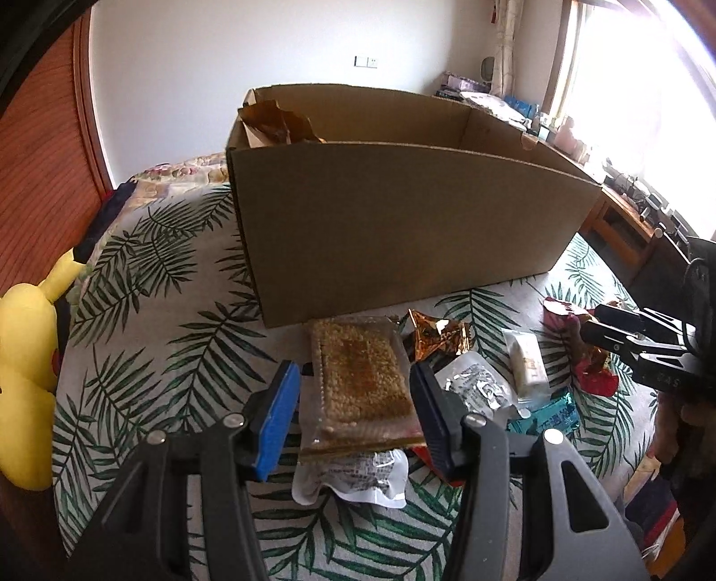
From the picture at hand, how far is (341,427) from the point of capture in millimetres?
105

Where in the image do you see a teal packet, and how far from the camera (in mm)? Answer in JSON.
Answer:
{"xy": [547, 413], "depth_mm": 142}

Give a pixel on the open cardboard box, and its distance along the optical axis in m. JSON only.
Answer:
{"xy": [402, 215], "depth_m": 0.135}

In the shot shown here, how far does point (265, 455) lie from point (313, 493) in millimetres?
59

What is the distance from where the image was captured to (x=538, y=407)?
0.149m

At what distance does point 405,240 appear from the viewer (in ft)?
0.498

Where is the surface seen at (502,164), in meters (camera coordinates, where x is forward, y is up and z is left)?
(0.122, 0.073, -0.080)

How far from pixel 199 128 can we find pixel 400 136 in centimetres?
181.8

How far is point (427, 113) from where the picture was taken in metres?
0.303

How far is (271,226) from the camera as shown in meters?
0.119

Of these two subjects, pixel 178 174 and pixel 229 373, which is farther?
pixel 178 174

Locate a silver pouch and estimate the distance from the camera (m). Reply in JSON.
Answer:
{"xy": [358, 478], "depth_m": 0.110}

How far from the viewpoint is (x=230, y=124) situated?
1.469 metres

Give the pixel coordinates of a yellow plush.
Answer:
(26, 339)

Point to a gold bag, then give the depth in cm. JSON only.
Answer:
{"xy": [278, 121], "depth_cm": 10.7}

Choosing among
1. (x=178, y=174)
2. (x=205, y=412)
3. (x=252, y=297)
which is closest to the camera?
(x=205, y=412)

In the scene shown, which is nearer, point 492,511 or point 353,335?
point 492,511

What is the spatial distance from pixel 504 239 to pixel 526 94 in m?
2.074

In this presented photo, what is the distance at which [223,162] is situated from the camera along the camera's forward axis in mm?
943

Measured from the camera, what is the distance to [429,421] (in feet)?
0.275

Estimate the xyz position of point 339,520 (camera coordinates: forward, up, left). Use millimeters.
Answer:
(108, -116, 9)

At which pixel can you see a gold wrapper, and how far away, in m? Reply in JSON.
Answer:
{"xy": [439, 334], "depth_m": 0.168}

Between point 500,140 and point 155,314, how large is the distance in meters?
0.426
